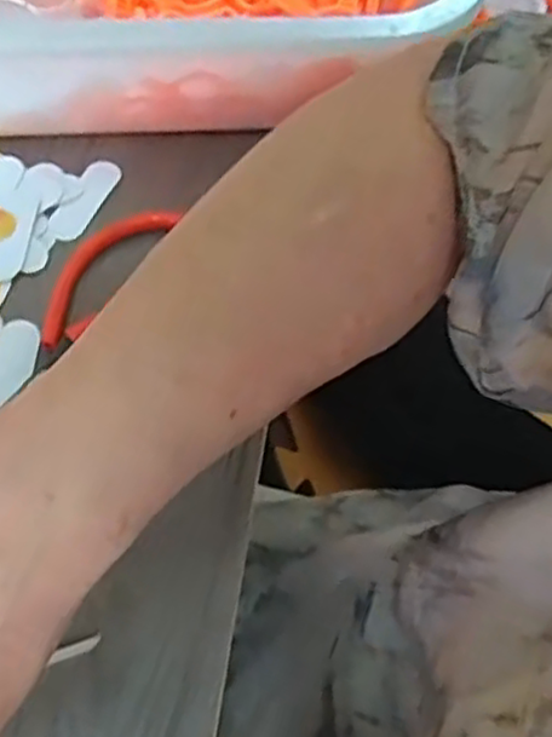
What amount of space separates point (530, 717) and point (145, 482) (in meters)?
0.12

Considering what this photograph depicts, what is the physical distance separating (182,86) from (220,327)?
18.3 cm

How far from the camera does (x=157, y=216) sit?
361 mm

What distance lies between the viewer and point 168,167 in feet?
1.29

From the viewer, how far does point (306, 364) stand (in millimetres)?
236

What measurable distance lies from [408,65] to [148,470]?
14.5cm

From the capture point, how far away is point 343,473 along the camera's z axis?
2.021 feet

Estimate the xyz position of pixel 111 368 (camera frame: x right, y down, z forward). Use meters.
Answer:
(-0.045, 0.000, 0.209)

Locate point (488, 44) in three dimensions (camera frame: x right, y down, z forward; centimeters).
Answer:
(5.8, -9.2, 24.0)

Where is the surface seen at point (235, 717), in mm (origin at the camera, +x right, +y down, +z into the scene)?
(-21, 165, 373)

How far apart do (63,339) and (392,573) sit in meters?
0.17

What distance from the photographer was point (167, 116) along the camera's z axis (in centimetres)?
38.1

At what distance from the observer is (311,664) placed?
370mm

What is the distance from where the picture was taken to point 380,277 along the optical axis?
23.9 centimetres

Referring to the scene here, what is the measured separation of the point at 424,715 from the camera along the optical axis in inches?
10.76

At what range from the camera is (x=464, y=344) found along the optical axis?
0.917 ft

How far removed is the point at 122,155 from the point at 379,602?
0.24 m
